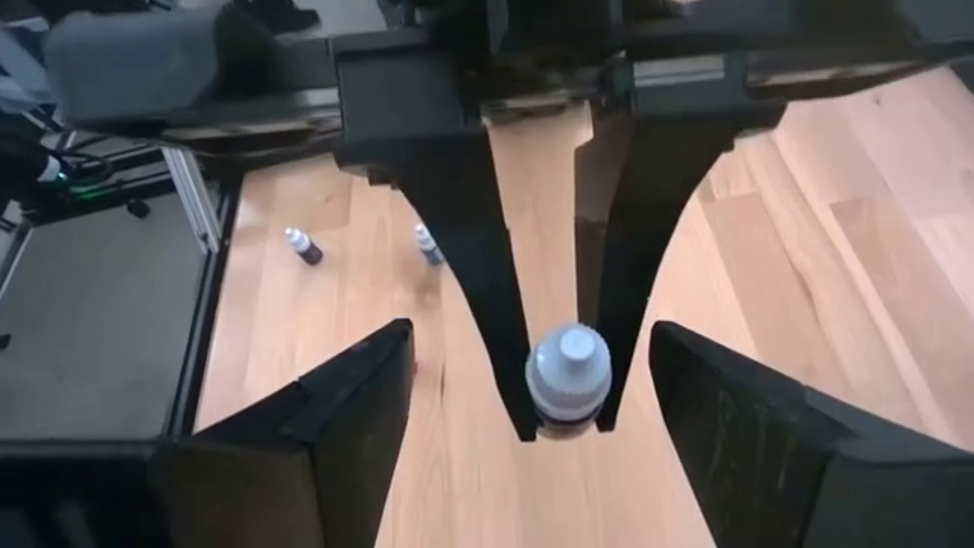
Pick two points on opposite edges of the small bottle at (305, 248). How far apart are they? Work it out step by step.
True size ~ 4.4 cm
Endpoints: (288, 229), (318, 262)
Size in pixels = sqrt((318 - 288)**2 + (262 - 229)**2) = 45 px
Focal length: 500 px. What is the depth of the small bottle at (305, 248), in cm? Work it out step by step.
Depth = focal length * true size / size in pixels = 500 * 4.4 / 45 = 48.9 cm
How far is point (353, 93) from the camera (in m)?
0.09
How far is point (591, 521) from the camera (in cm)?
33.0
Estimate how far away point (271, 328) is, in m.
0.47
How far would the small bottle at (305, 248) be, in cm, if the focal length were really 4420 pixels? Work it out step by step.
Depth = focal length * true size / size in pixels = 4420 * 4.4 / 45 = 432.2 cm
